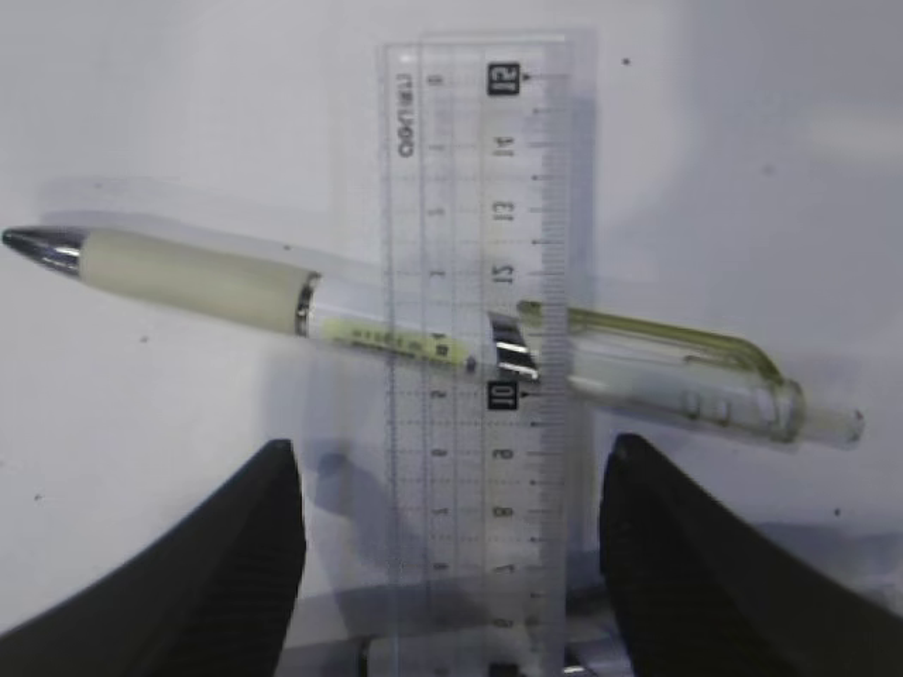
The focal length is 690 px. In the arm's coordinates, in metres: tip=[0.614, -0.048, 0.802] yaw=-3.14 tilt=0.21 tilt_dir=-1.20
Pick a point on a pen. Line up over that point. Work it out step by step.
Pen: at (666, 373)
Where the gripper would land: (447, 456)
Gap right in the picture ≈ 0.037 m
Gap up in the picture ≈ 0.016 m
Picture right, in the arm's axes = (cos(yaw), sin(yaw)) = (cos(-3.14), sin(-3.14)) = (-1.000, -0.002)
Picture up, in the arm's axes = (-sin(yaw), cos(yaw)) = (0.002, -1.000)
Move = gap right × picture right + gap up × picture up = 0.037 × (-1.000, -0.002) + 0.016 × (0.002, -1.000) = (-0.037, -0.016) m
New position = tip + move = (0.614, -0.048) + (-0.037, -0.016) = (0.577, -0.064) m
Distance to move = √((-0.037)² + (-0.016)²) = 0.040 m
Already lined up (within 0.02 m)? 0.040 ≥ 0.02, so no
